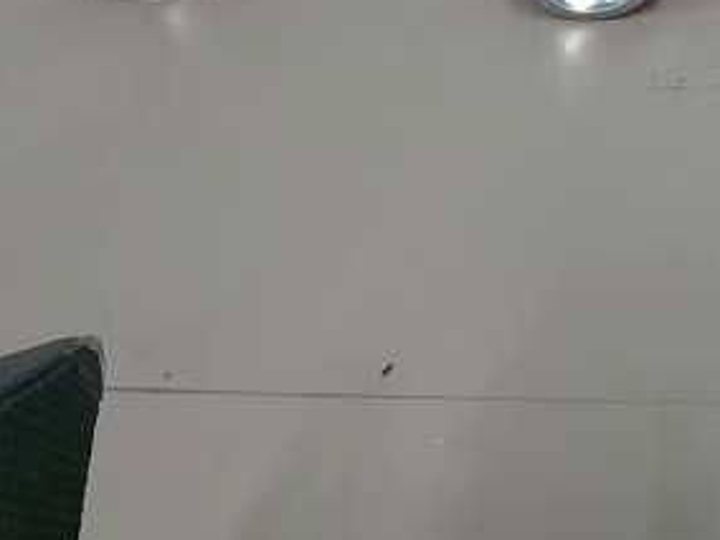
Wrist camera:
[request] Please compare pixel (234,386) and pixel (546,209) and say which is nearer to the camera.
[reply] Pixel (234,386)
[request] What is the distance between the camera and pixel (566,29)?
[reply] About 35.9 centimeters
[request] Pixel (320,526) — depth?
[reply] About 19.3 centimeters
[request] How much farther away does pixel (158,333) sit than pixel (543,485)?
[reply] About 5.5 centimeters
